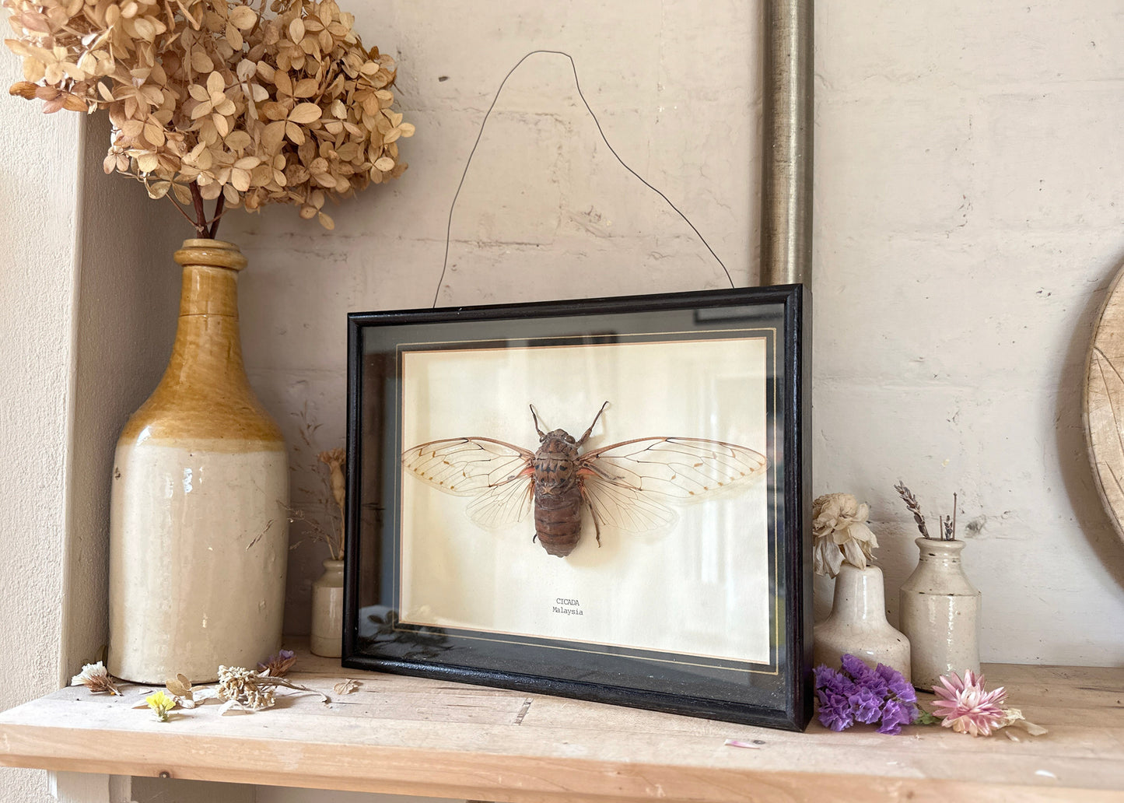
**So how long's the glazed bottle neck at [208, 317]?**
Approximately 85 mm.

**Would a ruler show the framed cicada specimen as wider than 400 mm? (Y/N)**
N.

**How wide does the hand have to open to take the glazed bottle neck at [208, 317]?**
Approximately 34 mm.

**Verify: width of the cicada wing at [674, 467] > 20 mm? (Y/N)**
Y.

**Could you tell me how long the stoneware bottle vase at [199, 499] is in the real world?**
Approximately 245 mm.

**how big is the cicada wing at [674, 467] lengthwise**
Approximately 101 mm.

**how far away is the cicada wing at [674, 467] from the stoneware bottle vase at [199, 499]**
Approximately 260 mm.

